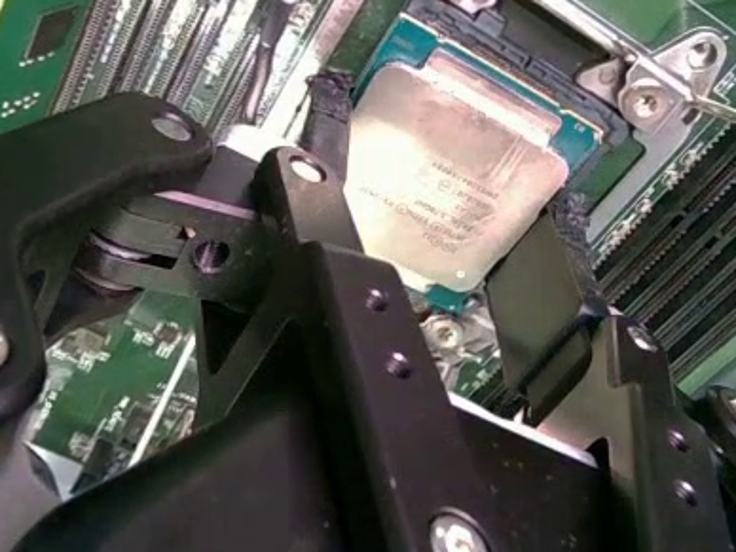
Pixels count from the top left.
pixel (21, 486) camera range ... 6 cm
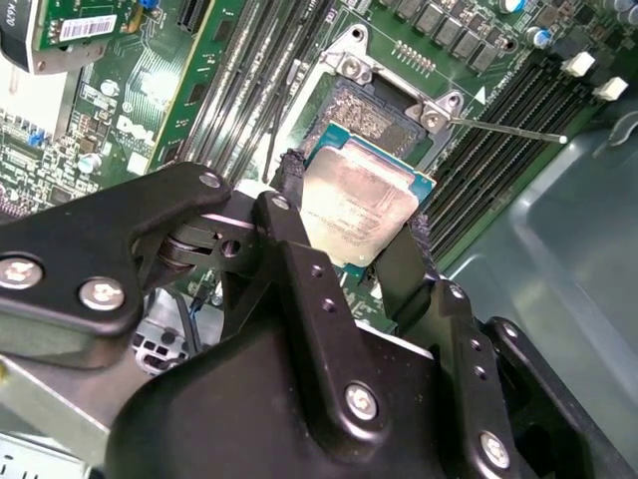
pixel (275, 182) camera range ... 13 cm
